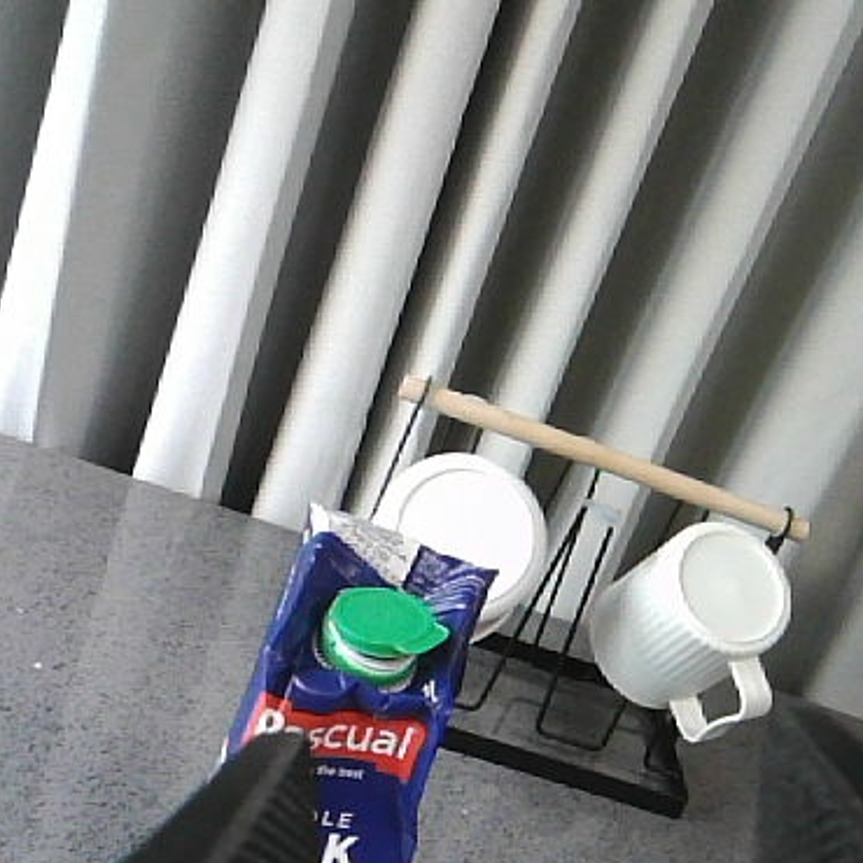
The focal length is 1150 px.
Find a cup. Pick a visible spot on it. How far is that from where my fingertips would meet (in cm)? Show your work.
Where the fingertips would meet: at (553, 839), depth ≈ 11.6 cm
Cup: at (689, 623), depth ≈ 58.6 cm
Forward = object depth - fingertip depth = 58.6 - 11.6 = 47.0 cm
Right of the fingertips ≈ 6.8 cm
Down from the fingertips ≈ 2.4 cm
Total distance = √(forward² + right² + down²) = √(47.0² + 6.8² + 2.4²) = 47.5 cm
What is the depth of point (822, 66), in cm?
70.6
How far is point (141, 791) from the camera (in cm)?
51.6
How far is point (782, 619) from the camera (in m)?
0.606
